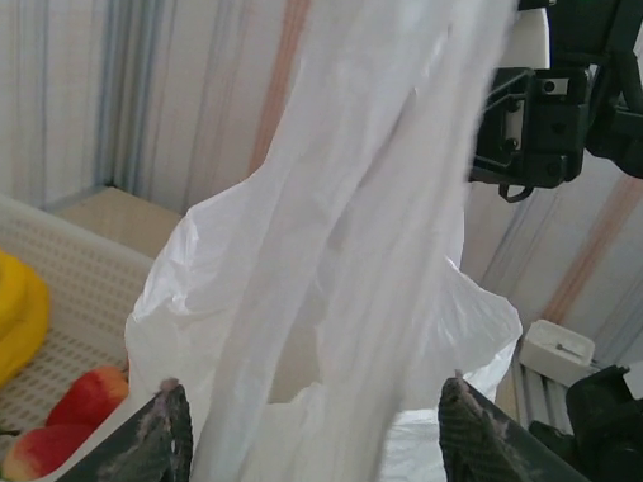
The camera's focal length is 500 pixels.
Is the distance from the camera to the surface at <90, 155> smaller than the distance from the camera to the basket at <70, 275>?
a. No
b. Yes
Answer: a
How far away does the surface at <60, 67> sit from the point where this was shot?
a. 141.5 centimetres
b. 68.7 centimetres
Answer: b
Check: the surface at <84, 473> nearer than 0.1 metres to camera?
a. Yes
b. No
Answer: a
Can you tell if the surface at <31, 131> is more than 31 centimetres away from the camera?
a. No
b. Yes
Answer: b
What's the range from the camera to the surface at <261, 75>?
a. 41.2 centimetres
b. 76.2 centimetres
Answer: b
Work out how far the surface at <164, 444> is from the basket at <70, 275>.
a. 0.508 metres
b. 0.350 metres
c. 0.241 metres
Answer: a
